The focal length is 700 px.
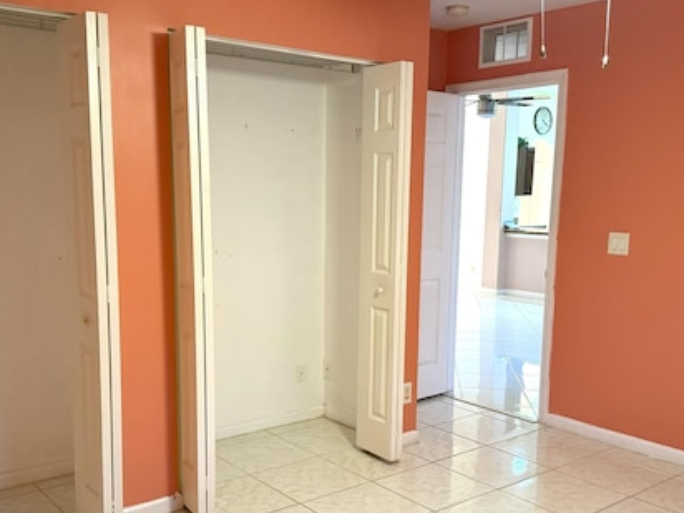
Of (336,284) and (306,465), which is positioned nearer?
(306,465)

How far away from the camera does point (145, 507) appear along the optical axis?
3.09m

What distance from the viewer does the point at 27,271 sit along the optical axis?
11.2 ft

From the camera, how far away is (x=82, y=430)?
2.91 meters

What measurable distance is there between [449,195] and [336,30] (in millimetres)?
1716

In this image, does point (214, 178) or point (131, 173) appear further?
point (214, 178)

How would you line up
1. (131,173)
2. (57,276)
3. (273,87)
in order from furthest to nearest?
1. (273,87)
2. (57,276)
3. (131,173)

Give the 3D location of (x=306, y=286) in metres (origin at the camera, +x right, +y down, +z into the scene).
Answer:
(-0.22, 0.19, 4.42)

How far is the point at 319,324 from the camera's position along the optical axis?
449cm

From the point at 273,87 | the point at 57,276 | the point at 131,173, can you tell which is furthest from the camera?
the point at 273,87

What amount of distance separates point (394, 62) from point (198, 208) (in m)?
1.44

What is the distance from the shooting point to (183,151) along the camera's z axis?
2917mm

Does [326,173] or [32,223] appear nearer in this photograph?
[32,223]

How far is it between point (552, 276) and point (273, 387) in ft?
6.16

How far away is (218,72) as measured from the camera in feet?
12.9

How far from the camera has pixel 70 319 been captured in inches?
116

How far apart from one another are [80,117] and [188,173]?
0.45 meters

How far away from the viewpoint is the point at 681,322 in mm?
3795

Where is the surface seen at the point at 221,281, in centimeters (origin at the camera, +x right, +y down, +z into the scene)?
(-69, 15, 404)

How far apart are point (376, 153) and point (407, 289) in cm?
80

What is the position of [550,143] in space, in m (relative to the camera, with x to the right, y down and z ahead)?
(2.91, -1.56, 9.94)

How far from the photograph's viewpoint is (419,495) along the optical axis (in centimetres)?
338

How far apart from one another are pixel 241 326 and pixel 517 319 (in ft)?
15.7
